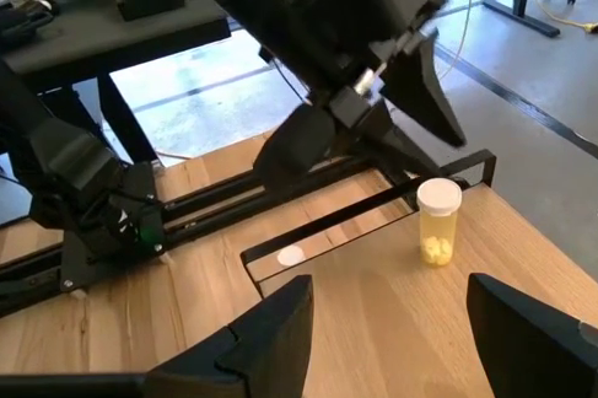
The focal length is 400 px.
- Is the yellow bottle at (436, 221) less than 0.29 meters away from the gripper tips or not? Yes or no?
- yes
